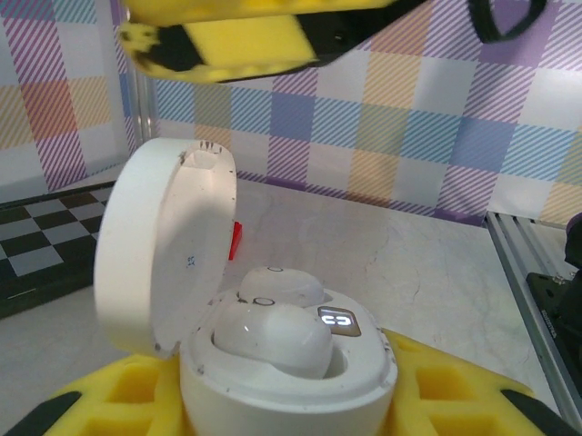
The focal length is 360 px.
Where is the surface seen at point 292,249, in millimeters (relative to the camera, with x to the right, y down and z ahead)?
(9, 42, 494)

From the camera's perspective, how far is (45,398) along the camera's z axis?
0.895 feet

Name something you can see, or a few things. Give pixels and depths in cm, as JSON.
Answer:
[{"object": "round white charging case", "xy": [300, 381], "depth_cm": 5.1}]

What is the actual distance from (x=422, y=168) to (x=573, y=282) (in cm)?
34.7

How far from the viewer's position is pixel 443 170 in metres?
0.66

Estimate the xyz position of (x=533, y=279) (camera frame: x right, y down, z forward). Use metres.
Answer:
(0.320, 0.078, 0.457)

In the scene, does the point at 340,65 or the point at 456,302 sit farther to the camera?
the point at 340,65

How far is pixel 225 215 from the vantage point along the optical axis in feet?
0.31

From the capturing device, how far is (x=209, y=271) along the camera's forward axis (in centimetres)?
9.2

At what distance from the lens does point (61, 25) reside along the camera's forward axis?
0.58 m

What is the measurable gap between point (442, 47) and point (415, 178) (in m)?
0.23

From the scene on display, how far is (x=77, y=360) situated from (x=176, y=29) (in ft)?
1.00

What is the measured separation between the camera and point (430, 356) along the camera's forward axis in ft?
0.23

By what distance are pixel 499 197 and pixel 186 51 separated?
687mm

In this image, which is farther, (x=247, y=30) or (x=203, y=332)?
(x=247, y=30)

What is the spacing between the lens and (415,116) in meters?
0.64

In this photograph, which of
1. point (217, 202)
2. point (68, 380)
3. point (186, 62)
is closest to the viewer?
point (217, 202)

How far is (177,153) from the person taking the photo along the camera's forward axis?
61mm
